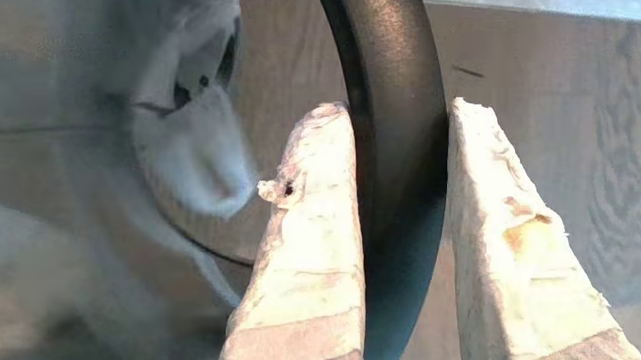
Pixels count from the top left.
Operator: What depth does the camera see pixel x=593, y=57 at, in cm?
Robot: 90.5 cm
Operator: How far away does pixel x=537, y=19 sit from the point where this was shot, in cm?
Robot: 87.3 cm
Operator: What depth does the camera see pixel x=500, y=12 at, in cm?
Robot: 85.7 cm
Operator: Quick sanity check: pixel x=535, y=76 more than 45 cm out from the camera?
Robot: yes
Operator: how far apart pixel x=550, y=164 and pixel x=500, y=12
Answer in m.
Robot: 0.268 m
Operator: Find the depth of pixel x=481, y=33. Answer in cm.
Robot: 85.5 cm
